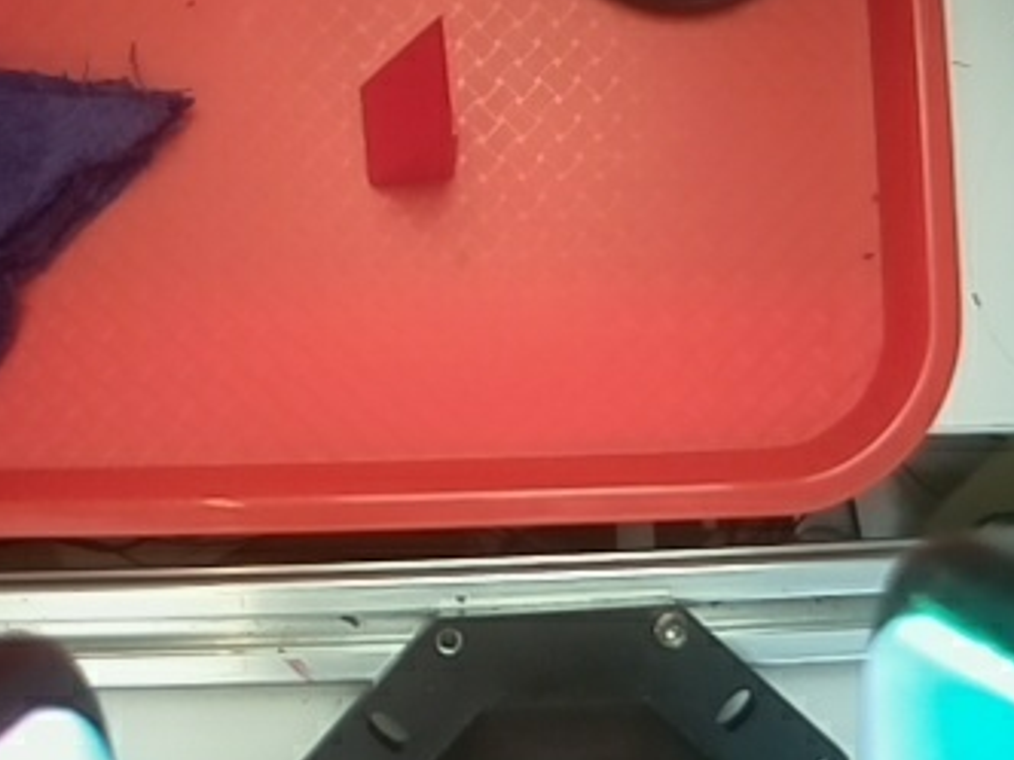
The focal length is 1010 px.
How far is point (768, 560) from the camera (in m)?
0.268
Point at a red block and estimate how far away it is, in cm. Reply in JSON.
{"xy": [404, 99], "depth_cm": 27.2}
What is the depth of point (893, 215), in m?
0.286
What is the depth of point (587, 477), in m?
0.275
